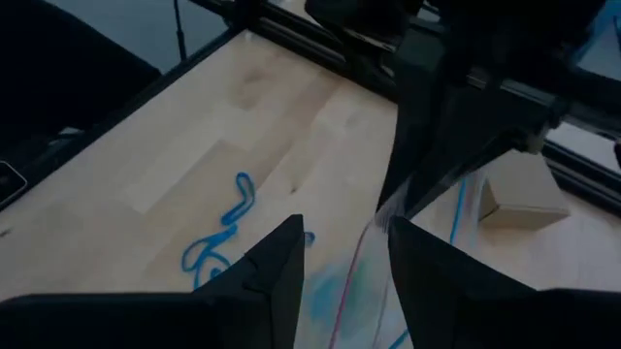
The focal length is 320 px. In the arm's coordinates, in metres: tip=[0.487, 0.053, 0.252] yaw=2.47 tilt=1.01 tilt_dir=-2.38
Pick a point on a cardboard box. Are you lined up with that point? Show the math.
Cardboard box: at (522, 200)
Where the gripper would land if lowered straight down: (270, 344)
Offset right in the picture: about 0.296 m
Offset up in the picture: about 0.160 m
Picture right, in the arm's axes = (cos(yaw), sin(yaw)) = (cos(2.47), sin(2.47)) = (-0.783, 0.622)
Picture up, in the arm's axes = (-sin(yaw), cos(yaw)) = (-0.622, -0.783)
Move = offset right * picture right + offset up * picture up = 0.296 * (-0.783, 0.622) + 0.160 * (-0.622, -0.783) = (-0.331, 0.059) m
Target = tip + move = (0.487, 0.053) + (-0.331, 0.059) = (0.156, 0.112) m
Distance to move = sqrt((-0.331)^2 + 0.059^2) = 0.336 m
Lined up (within 0.02 m)? 0.336 >= 0.02, so no
